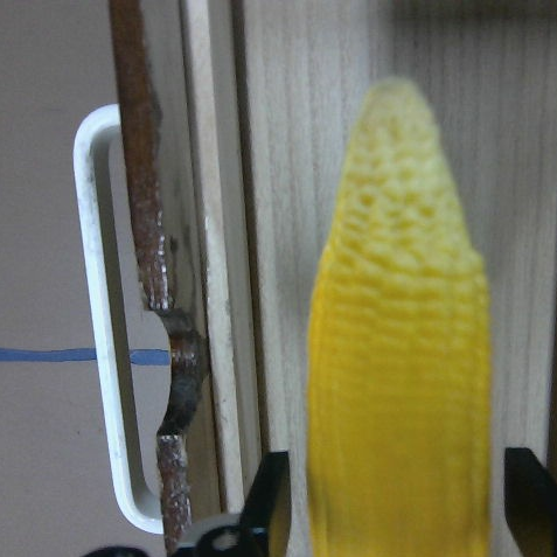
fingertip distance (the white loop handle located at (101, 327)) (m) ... 0.121
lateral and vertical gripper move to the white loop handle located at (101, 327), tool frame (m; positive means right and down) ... -0.107, -0.036
